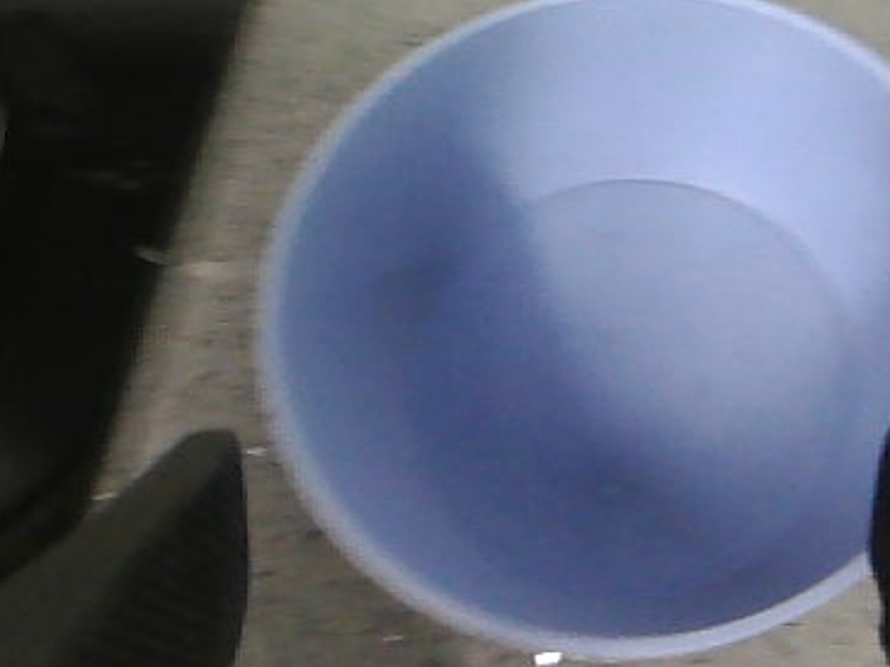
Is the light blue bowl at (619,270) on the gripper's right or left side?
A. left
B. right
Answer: B
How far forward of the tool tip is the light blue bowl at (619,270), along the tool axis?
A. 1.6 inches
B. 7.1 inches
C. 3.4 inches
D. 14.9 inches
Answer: B
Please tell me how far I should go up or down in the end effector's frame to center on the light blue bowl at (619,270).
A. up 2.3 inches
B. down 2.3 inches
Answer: B
